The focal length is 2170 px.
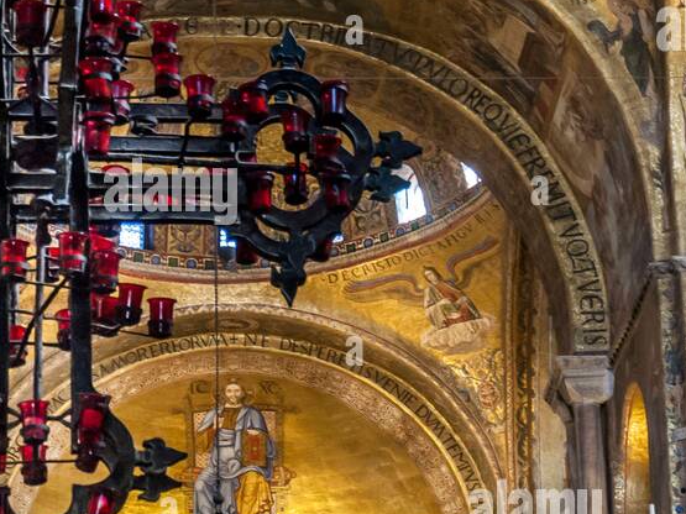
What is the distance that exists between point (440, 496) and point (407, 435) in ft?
2.81

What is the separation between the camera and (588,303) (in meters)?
19.9

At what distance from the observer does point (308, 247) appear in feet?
32.1

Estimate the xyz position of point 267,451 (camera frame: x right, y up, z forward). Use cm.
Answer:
(-98, -254, 2825)

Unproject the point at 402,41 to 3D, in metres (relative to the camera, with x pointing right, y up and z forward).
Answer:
(0.56, 2.06, 20.79)

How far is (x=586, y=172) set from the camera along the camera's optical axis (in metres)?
19.6

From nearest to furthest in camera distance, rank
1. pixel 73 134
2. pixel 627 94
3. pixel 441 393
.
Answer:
pixel 73 134 < pixel 627 94 < pixel 441 393

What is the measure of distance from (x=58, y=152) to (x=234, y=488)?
63.5 ft

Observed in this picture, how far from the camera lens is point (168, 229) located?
26865mm

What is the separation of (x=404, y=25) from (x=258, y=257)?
10.5m

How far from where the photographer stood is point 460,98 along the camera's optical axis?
20.6 meters

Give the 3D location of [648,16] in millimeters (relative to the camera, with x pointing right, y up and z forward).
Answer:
(2537, 2005, 18315)

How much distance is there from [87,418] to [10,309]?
639mm

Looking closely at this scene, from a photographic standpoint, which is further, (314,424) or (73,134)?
(314,424)

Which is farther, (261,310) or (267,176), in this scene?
(261,310)

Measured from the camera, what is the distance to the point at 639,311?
18.3 metres

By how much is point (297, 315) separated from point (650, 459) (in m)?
9.48

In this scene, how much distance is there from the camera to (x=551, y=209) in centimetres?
2020

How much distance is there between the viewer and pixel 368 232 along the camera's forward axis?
86.5 ft

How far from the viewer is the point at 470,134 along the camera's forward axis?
20735 mm

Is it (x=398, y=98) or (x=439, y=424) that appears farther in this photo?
(x=439, y=424)

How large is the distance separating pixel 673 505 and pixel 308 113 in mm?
7540

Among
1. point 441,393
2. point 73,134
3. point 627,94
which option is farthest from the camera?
point 441,393
